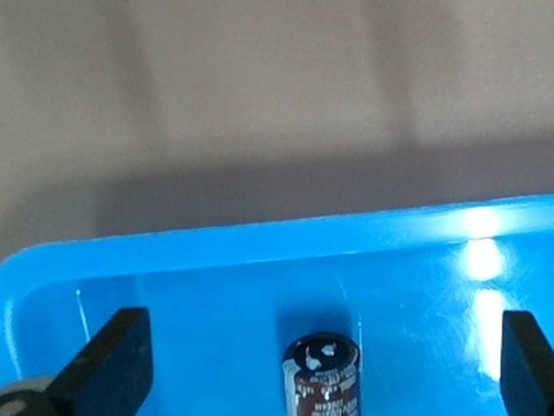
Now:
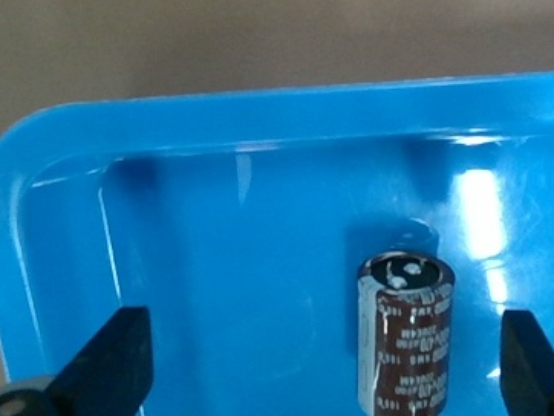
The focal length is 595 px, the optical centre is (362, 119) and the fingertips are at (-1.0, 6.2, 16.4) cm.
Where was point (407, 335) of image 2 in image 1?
[319, 408]
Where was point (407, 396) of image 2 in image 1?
out of view
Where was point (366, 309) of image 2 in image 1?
[289, 387]
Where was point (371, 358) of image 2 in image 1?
out of view
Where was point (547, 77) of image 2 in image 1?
[439, 210]
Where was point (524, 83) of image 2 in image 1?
[422, 215]
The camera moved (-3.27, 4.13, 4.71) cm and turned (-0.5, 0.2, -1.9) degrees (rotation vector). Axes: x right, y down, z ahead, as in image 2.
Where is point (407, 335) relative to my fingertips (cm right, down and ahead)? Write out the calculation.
Match in image 1: (319, 408)
Lens distortion: small
With the camera's turn undone = (319, 408) rotated by (0.5, -0.2, 1.9) degrees = (308, 400)
Parallax in x = 308 - 407 = -99 px
Pixels from centre = 308 - 362 = -54 px
Depth = (focal length * move right - pixels from centre * move ahead) / parallax = (595 * (-3.27) - (-54) * 4.71) / (-99) = (-1945.65 - (-254.34)) / (-99) = -1691.31 / (-99) = 17.1 cm
Right of the camera = (x - centre x) * depth / focal length = (407 - 362) * 17.1 / 595 = 1.3 cm
Down from the camera = (y - centre y) * depth / focal length = (335 - 119) * 17.1 / 595 = 6.2 cm
From the fingertips = (right, down, depth) - fingertips = (1.3, 6.2, 17.1) - (-1.0, 6.2, 16.4) = (2.3, 0.0, 0.7) cm
Would closing now pinch that exact spot? maybe
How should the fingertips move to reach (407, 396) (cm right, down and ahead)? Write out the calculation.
Match in image 1: out of view, so can't triangulate
Depth ~ 17.7 cm
Right of the camera = (x - centre x) * depth / focal length = (407 - 362) * 17.7 / 595 = 1.3 cm
Down from the camera = (y - centre y) * depth / focal length = (396 - 119) * 17.7 / 595 = 8.2 cm
From the fingertips = (right, down, depth) - fingertips = (1.3, 8.2, 17.7) - (-1.0, 6.2, 16.4) = (2.3, 2.0, 1.3) cm
Would closing now pinch that exact spot? no
